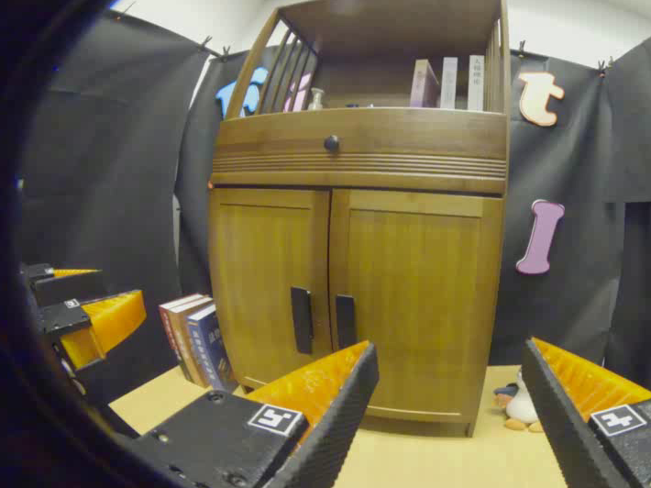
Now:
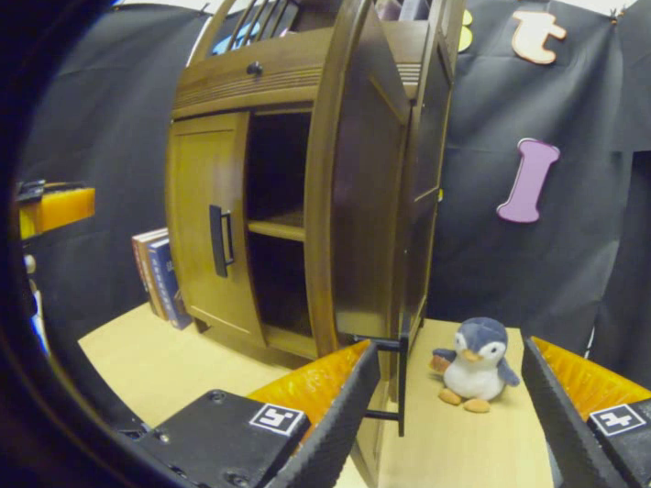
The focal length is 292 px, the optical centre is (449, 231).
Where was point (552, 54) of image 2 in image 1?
[554, 116]
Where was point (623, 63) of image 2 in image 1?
[612, 117]
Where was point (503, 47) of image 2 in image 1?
[512, 111]
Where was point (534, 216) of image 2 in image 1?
[545, 267]
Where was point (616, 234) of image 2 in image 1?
[615, 273]
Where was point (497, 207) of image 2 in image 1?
[516, 263]
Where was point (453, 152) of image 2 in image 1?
hidden
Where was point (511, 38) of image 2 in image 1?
[518, 102]
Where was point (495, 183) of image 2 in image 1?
[512, 242]
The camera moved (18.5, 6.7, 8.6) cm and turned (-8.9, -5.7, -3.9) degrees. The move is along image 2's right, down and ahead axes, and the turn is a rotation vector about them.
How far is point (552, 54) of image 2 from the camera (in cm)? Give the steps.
Match in image 1: (554, 116)
Lens distortion: too large to triangulate
Depth by eye ≈ 80.6 cm
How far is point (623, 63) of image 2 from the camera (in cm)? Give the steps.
Match in image 1: (612, 117)
Lens distortion: too large to triangulate
Depth by eye ≈ 77.1 cm
